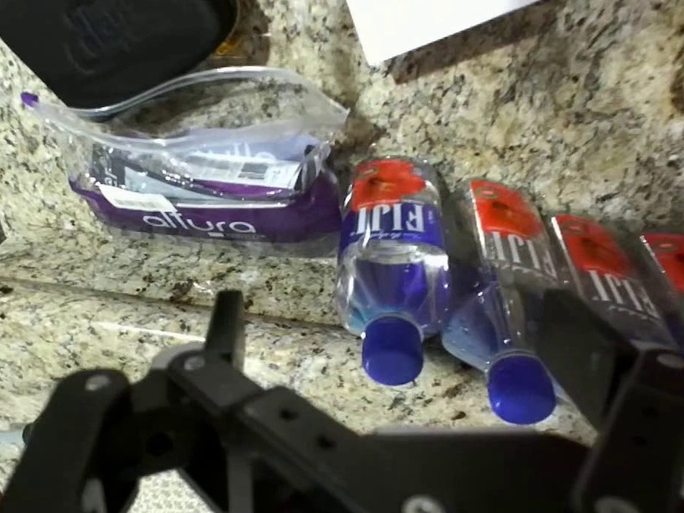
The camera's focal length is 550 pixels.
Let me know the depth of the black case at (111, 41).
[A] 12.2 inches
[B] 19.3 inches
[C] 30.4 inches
A
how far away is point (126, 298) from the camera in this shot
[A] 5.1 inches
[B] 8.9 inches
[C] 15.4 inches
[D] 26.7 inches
C
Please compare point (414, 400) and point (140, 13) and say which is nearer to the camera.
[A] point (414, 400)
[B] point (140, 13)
B
